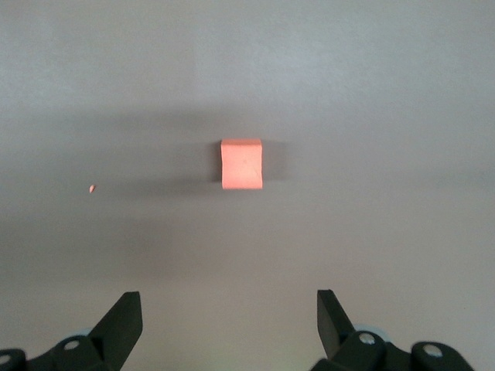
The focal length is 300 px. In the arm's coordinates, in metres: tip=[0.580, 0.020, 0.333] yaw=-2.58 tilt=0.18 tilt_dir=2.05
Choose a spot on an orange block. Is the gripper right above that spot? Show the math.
Orange block: pixel (241, 154)
Going straight down, the gripper lands at: (242, 171)
Offset right in the picture ≈ -0.002 m
Offset up in the picture ≈ 0.026 m
Picture right, in the arm's axes = (cos(yaw), sin(yaw)) = (cos(-2.58), sin(-2.58)) = (-0.846, -0.533)
Picture up, in the arm's axes = (-sin(yaw), cos(yaw)) = (0.533, -0.846)
Move = offset right · picture right + offset up · picture up = -0.002 · (-0.846, -0.533) + 0.026 · (0.533, -0.846) = (0.016, -0.021) m
Target = tip + move = (0.580, 0.020) + (0.016, -0.021) = (0.596, -0.001) m
Length of the move = √(0.016² + (-0.021)²) = 0.026 m
Lined up (within 0.02 m)? 0.026 ≥ 0.02, so no
